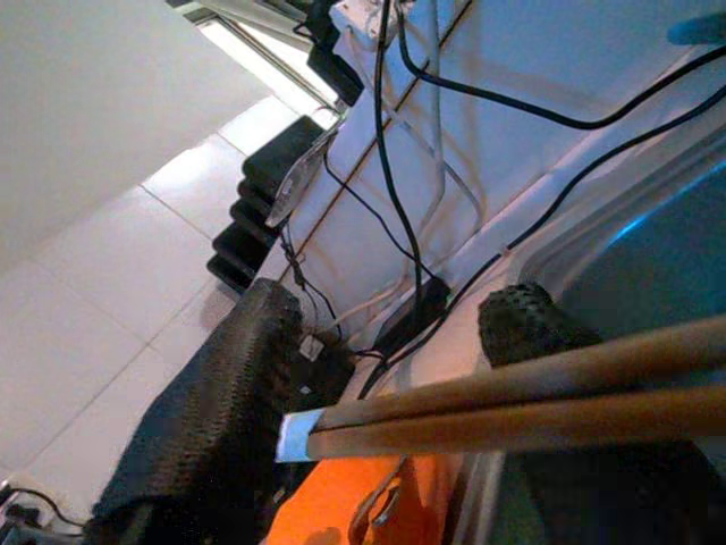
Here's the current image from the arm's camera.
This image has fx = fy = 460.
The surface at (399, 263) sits 60 cm from the camera.
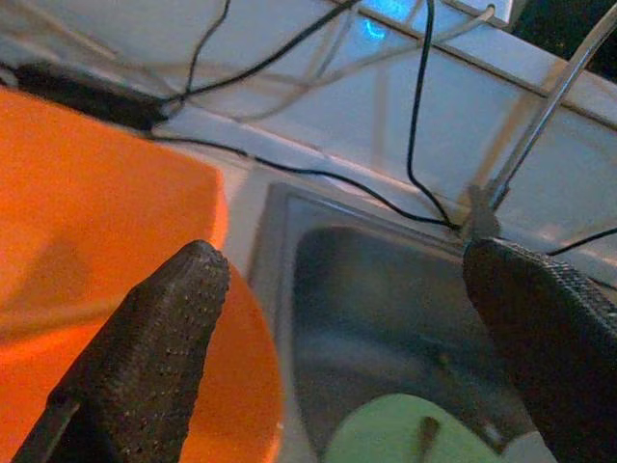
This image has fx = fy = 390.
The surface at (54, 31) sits 42 cm from the camera.
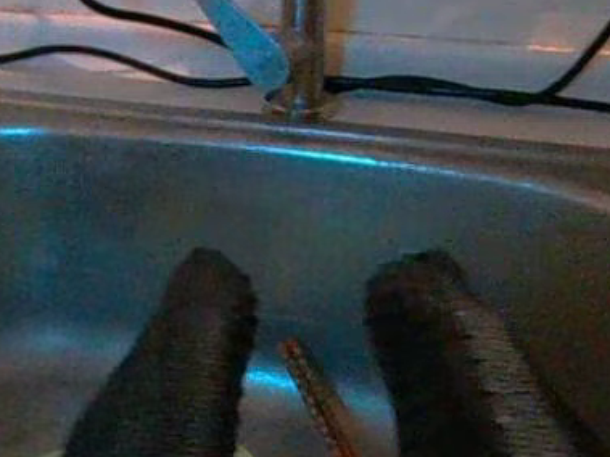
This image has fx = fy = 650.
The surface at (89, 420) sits 7 cm from the camera.
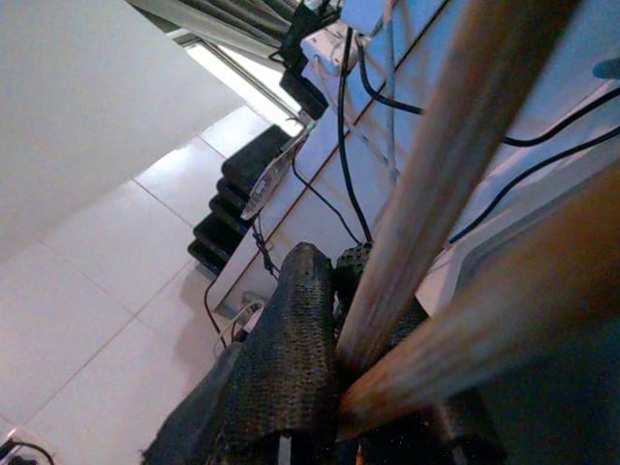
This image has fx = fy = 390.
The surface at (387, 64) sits 36 cm from the camera.
